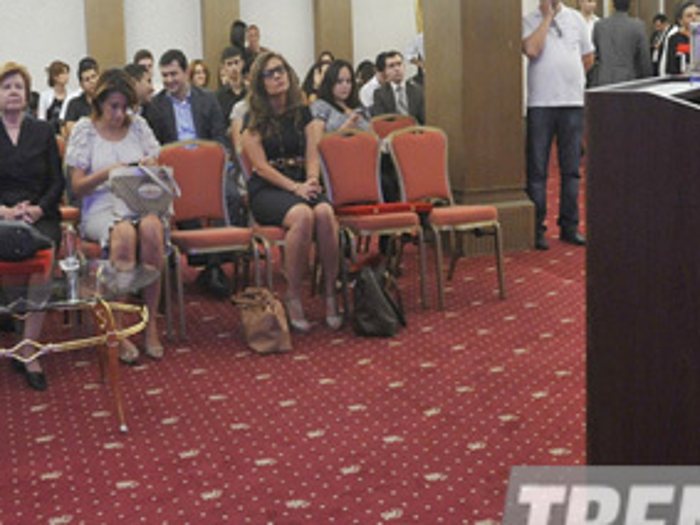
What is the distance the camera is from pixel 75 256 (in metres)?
5.09

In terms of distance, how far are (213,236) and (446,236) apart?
7.62 ft

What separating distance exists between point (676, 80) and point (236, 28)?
394 inches

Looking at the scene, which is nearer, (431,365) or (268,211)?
(431,365)

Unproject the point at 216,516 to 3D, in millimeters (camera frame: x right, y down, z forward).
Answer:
(-391, 745, 3689)

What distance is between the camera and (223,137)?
814cm

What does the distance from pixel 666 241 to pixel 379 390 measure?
2.79m

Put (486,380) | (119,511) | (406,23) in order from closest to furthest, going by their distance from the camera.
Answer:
(119,511)
(486,380)
(406,23)

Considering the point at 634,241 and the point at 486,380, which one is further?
the point at 486,380

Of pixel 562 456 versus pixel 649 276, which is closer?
pixel 649 276

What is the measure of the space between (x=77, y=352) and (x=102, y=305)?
4.65ft

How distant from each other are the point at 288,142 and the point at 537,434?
2.83m

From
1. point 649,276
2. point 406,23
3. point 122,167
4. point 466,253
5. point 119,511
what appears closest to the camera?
point 649,276

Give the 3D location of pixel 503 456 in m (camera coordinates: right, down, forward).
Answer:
(0.50, 0.64, 4.09)

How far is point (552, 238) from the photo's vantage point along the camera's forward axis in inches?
338

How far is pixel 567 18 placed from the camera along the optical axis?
810 centimetres

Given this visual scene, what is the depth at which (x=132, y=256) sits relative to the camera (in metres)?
5.88

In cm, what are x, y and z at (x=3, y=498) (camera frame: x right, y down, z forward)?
(-109, 74, 398)

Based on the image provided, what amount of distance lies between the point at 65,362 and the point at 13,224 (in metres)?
0.86

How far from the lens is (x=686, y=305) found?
230cm

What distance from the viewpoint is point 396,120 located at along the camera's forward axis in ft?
27.9

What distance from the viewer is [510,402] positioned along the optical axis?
15.5 ft

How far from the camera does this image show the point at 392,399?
485 centimetres
